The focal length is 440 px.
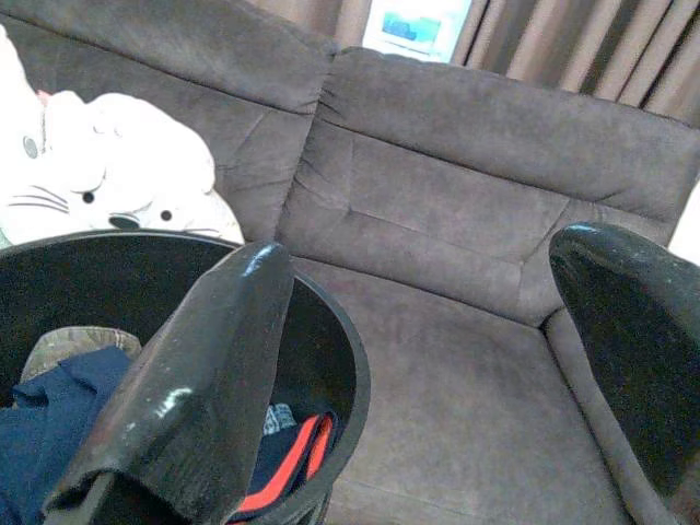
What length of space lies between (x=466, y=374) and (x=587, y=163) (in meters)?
0.549

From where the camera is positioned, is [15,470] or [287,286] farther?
[15,470]

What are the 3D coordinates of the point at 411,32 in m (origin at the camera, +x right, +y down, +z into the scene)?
(0.164, -0.606, 1.190)

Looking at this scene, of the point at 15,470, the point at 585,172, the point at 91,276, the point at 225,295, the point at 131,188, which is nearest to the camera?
the point at 225,295

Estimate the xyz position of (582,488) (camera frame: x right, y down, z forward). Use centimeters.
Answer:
(34.2, 34.4, 64.9)

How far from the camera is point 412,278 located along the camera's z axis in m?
0.994

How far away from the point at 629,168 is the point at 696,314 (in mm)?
1067

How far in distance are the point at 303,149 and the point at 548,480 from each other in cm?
78.9

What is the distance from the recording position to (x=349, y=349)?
1.118 ft

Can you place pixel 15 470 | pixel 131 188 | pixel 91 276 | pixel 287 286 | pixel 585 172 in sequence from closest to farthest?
pixel 287 286, pixel 15 470, pixel 91 276, pixel 131 188, pixel 585 172

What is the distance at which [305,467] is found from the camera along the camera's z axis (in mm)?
295

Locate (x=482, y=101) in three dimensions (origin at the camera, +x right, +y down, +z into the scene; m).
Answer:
(0.290, -0.341, 0.969)

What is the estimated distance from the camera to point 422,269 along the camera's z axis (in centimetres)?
98.4

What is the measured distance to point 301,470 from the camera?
11.54 inches

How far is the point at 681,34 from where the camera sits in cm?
102.6

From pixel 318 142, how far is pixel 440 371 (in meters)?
0.564

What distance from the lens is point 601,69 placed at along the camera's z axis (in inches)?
44.85

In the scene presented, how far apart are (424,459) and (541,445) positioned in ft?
0.659

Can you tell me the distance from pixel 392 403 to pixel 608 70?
100.3cm

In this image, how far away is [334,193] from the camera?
98.7cm

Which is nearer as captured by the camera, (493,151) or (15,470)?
(15,470)

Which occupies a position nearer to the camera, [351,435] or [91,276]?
[351,435]

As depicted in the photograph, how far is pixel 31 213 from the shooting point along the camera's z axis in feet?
2.182
